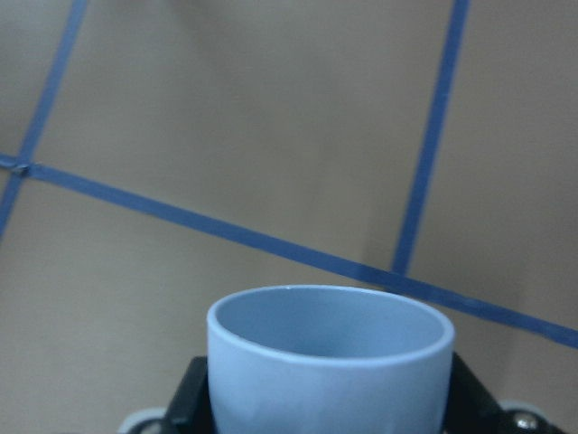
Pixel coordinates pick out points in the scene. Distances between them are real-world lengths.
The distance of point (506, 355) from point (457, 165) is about 11.3 centimetres.
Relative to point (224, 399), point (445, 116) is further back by 13.8 centimetres.
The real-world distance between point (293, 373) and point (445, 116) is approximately 20.5 centimetres.
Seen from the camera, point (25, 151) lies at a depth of 26.9 centimetres.
